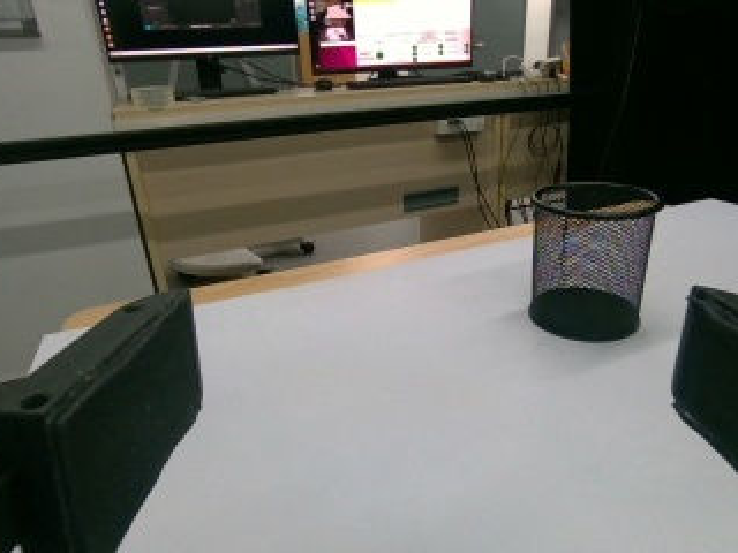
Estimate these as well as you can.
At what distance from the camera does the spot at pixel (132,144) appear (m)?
1.03

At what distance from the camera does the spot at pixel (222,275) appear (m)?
2.01

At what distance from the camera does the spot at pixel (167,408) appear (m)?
0.08

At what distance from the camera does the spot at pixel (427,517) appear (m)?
0.23

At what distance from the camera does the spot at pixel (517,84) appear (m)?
1.64

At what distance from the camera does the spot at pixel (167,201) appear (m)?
1.39

